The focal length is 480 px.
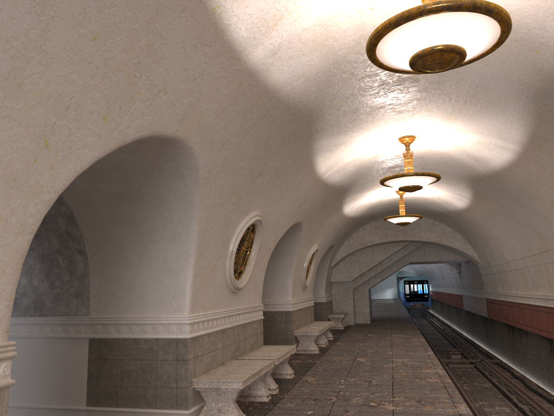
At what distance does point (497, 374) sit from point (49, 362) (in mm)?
11531

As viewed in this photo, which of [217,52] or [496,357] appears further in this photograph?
[496,357]

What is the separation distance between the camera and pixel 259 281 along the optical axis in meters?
8.50

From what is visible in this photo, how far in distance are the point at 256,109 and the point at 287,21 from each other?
1179 millimetres

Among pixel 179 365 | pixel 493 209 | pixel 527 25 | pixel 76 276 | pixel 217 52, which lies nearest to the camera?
pixel 217 52

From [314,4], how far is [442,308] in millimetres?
32107

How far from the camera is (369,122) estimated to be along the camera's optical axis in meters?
7.19

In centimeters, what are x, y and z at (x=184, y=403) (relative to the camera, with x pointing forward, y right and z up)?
(538, -103, -219)

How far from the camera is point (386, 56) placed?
11.8 feet

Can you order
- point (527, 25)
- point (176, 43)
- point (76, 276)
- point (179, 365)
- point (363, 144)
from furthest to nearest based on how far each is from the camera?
1. point (363, 144)
2. point (76, 276)
3. point (179, 365)
4. point (527, 25)
5. point (176, 43)

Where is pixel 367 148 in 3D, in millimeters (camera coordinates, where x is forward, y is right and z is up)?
(8460, 1588, 1054)

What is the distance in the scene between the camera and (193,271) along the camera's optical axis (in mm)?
5610

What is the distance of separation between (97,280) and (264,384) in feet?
9.43

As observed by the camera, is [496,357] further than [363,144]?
Yes

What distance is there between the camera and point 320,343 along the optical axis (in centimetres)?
1225

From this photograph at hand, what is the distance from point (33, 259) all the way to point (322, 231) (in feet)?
26.3

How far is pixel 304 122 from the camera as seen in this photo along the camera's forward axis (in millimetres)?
6155

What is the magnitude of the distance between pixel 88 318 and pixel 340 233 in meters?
10.5

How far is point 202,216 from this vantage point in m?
5.49

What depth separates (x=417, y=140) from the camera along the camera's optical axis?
840cm

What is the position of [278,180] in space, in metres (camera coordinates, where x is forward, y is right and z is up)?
(7.21, 0.02, 0.42)

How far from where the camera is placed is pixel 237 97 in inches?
181
